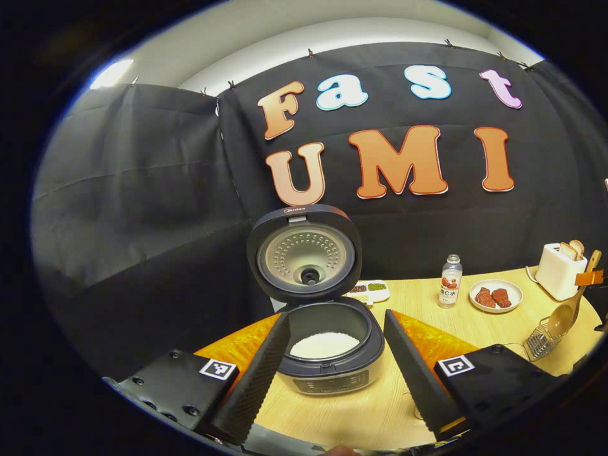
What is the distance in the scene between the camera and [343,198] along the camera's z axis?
0.84 metres

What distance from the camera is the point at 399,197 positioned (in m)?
0.71

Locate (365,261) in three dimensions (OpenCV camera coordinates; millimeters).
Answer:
(274, 172, 871)

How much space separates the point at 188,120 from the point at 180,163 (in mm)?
331

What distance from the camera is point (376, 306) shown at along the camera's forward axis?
0.62m

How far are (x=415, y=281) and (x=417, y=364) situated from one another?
0.80 m

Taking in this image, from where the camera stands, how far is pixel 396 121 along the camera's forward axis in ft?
2.05

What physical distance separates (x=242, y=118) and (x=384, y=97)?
2.652ft

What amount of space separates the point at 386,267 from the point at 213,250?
2.645 feet

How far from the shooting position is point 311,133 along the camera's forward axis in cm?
83.1

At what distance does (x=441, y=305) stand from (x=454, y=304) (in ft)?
0.14

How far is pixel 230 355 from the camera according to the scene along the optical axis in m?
0.08

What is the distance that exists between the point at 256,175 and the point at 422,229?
0.89 m

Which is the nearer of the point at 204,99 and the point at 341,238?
the point at 341,238

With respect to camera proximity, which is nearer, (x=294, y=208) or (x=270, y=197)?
(x=294, y=208)

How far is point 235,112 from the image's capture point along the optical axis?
3.318 feet

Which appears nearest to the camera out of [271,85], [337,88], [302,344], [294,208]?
[294,208]

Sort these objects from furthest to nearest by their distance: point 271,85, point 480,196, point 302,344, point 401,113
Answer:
1. point 271,85
2. point 401,113
3. point 480,196
4. point 302,344

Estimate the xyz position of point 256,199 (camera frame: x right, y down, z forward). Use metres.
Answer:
(-0.273, -0.184, 1.111)

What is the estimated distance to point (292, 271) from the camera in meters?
0.45

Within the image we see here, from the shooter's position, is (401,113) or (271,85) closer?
(401,113)

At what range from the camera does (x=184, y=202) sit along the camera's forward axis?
808mm

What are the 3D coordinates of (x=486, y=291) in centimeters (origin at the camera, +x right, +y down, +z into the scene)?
(60.3, 24.6, 43.5)
